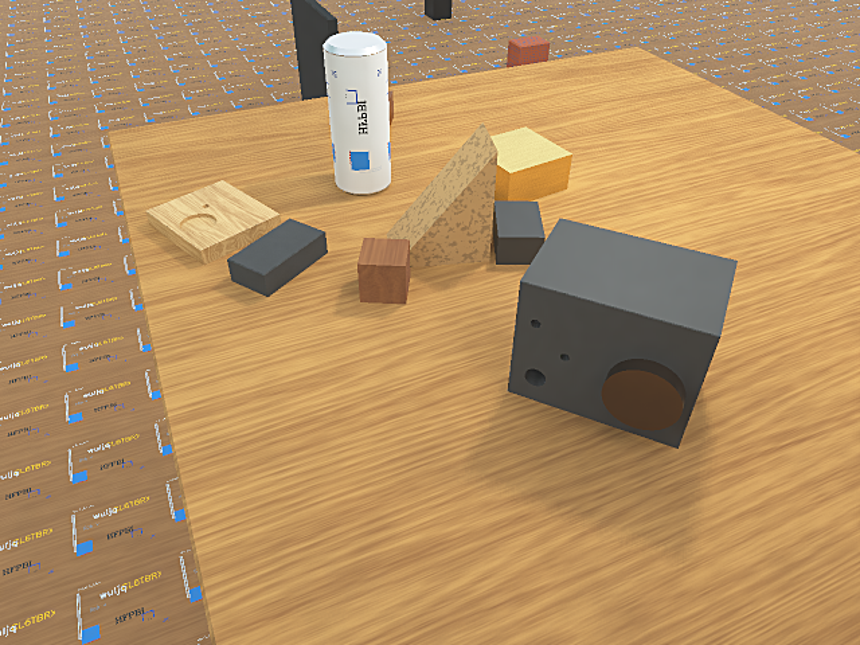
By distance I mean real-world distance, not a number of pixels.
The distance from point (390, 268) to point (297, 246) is 3 inches.
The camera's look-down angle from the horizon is 40 deg.
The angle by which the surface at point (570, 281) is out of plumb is 90 deg.
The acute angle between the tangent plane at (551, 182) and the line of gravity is 0 deg.
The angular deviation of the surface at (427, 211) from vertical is 39 deg.
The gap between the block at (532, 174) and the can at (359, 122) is 3 inches.
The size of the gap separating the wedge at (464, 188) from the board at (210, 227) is 4 inches.
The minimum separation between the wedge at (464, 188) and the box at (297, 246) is 2 inches.
